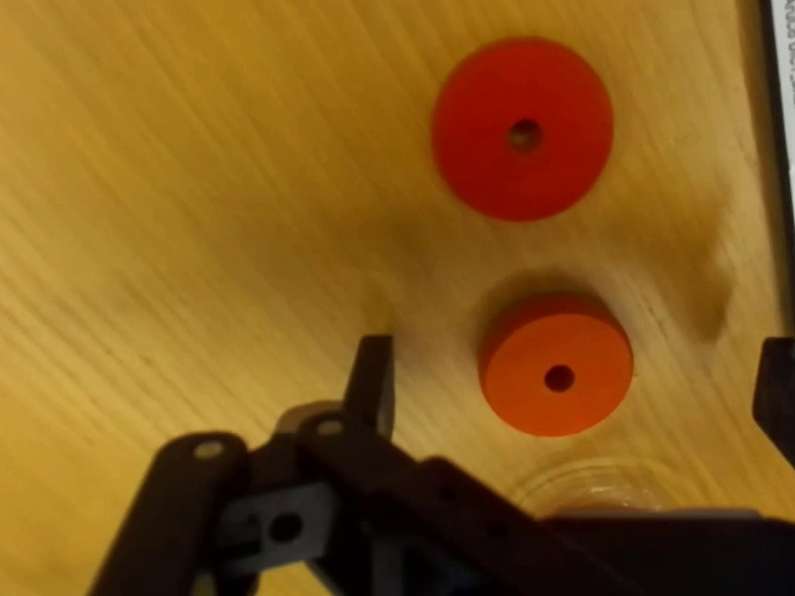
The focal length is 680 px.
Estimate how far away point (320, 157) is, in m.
0.14
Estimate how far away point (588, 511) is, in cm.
19.1
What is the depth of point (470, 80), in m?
0.13
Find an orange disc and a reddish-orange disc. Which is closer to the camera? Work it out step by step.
Orange disc: pixel (555, 353), depth ≈ 15.7 cm
Reddish-orange disc: pixel (523, 108), depth ≈ 13.3 cm
Comparison: 13.3 < 15.7
Closer to the camera: reddish-orange disc
